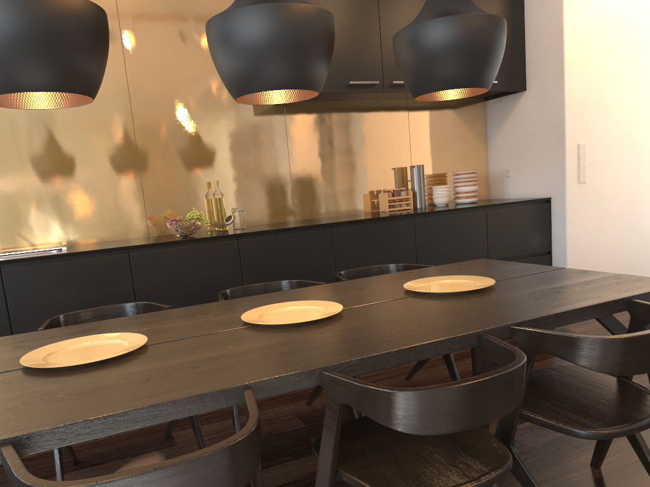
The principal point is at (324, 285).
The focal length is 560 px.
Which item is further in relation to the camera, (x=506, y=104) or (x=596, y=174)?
(x=506, y=104)

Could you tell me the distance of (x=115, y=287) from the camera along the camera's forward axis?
10.2 ft

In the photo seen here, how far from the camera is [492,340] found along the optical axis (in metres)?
1.50

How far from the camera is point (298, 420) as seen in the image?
2.76 metres

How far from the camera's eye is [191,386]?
1308 millimetres

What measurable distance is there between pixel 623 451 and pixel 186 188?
119 inches

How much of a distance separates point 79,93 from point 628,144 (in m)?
4.30

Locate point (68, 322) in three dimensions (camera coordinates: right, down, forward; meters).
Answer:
(-1.12, 0.16, 2.44)

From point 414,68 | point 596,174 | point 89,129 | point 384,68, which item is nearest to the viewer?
point 414,68

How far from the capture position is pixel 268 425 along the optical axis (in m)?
2.72

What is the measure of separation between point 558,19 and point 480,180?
53.8 inches

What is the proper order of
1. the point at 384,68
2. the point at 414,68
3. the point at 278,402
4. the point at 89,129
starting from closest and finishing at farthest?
the point at 414,68
the point at 278,402
the point at 89,129
the point at 384,68

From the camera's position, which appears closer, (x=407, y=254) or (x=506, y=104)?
(x=407, y=254)

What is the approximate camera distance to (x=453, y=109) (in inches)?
186

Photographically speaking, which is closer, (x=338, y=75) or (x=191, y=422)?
(x=191, y=422)

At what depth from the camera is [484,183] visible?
496cm

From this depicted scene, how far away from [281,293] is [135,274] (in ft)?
3.73

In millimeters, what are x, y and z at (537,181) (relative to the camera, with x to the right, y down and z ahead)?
(1691, -834, 4471)

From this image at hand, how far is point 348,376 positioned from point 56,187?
9.72 ft

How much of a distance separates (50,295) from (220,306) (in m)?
1.27

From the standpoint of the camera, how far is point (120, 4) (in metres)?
3.58

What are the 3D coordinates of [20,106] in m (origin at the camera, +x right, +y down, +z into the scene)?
(-0.89, -0.52, 1.65)

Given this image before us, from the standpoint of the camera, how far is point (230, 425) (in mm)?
2759
